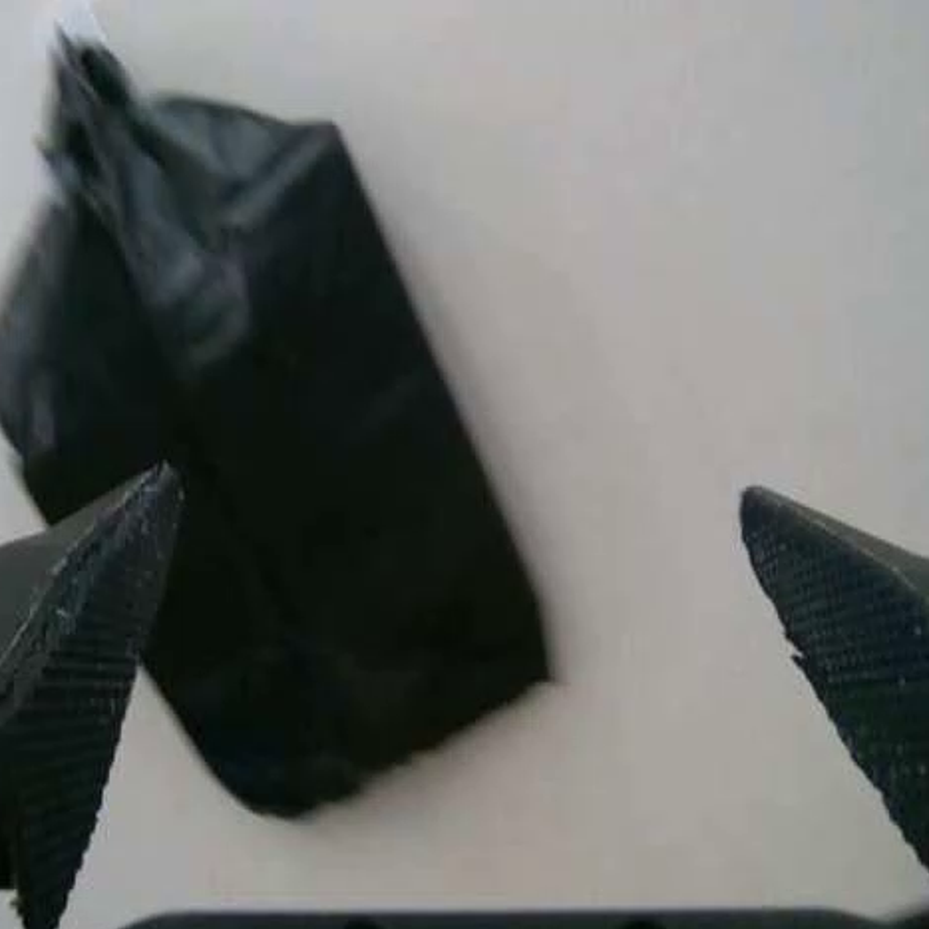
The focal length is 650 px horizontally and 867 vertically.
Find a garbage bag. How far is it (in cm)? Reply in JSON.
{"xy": [205, 315], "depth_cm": 45.4}
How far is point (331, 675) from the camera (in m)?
0.518
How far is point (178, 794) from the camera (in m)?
0.642
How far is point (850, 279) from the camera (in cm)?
41.8
